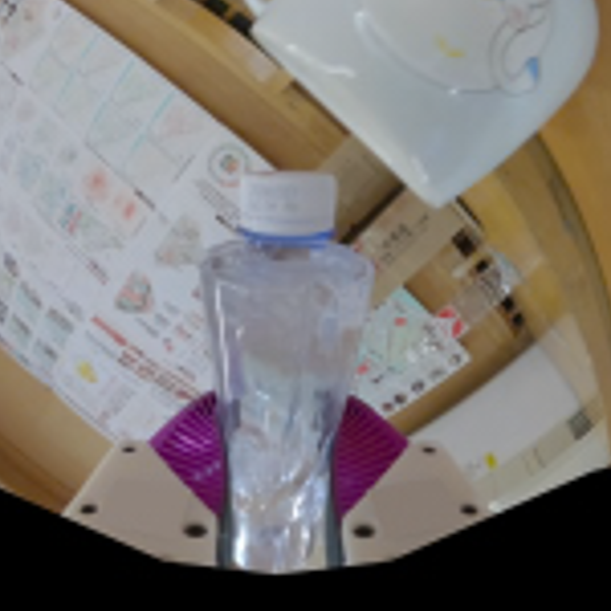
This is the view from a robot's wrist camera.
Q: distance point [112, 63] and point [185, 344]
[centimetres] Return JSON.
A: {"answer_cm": 70.9}
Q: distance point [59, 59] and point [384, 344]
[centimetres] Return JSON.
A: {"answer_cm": 105.4}
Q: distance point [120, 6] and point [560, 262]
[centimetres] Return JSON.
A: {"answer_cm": 85.8}
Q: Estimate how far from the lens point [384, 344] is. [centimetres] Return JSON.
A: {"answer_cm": 88.5}
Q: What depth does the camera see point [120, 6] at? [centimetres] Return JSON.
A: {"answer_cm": 45.9}
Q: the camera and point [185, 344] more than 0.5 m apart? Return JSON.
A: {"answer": true}
